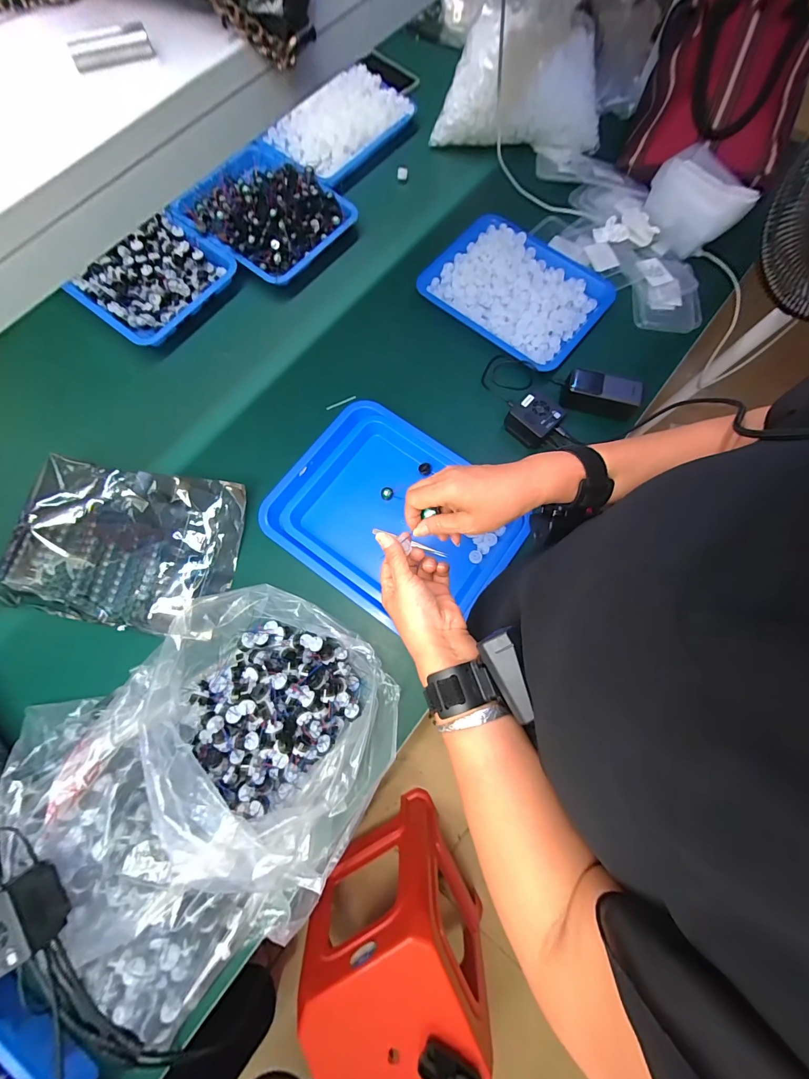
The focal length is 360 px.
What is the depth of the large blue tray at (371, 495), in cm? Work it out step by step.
Opposite edges: (306, 452), (486, 587)
Physical span ≈ 37.8 cm
Span in pixels = sqrt((486 - 306)^2 + (587 - 452)^2) = 225 px
Distance from the camera = focal length * physical span / span in pixels = 360 * 37.8 / 225 = 60.5 cm
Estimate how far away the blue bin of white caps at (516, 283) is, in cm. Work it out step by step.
Opposite edges: (446, 249), (585, 338)
Physical span ≈ 32.4 cm
Span in pixels = sqrt((585 - 446)^2 + (338 - 249)^2) = 165 px
Distance from the camera = focal length * physical span / span in pixels = 360 * 32.4 / 165 = 70.7 cm
